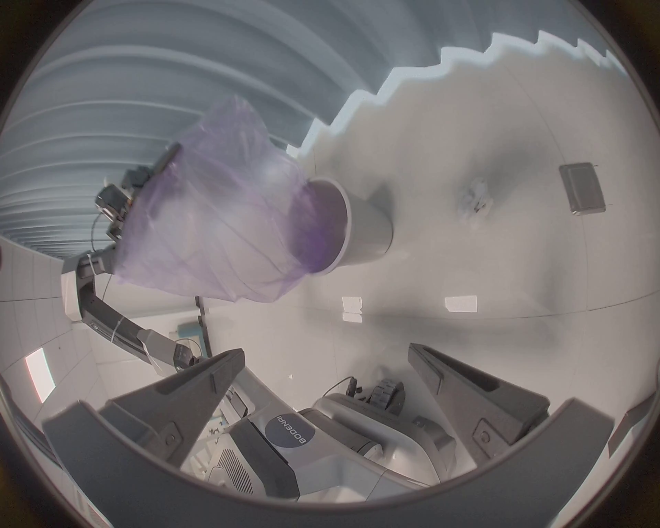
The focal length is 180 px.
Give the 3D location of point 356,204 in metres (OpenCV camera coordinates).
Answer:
(0.058, -0.124, 0.354)

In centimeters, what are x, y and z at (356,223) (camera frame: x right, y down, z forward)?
(5.5, -7.9, 33.7)

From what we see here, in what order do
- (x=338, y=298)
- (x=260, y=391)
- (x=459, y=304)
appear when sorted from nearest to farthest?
(x=260, y=391) → (x=459, y=304) → (x=338, y=298)

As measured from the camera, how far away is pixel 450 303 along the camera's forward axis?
395mm

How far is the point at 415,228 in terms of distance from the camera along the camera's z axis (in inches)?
17.97

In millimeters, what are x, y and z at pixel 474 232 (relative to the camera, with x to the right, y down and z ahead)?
(352, -79, 351)

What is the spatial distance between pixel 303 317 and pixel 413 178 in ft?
2.333

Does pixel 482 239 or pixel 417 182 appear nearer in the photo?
pixel 482 239

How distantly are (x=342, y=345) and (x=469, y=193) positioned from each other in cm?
63.9

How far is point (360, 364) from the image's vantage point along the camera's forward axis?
0.595 m

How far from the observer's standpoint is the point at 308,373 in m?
0.810

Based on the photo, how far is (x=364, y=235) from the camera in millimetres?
372

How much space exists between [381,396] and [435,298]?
1.029ft

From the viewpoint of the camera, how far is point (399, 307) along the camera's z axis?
0.497 metres

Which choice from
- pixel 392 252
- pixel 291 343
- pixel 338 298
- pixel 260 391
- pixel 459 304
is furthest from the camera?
pixel 291 343

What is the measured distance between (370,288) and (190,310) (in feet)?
13.873

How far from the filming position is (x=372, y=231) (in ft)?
1.314

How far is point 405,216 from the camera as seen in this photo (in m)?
0.474

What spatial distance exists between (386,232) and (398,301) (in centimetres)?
20.4

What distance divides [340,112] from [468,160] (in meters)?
0.546

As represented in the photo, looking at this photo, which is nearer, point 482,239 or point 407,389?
point 482,239

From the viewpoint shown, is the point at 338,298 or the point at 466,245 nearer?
the point at 466,245

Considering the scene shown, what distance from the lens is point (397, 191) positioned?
483mm
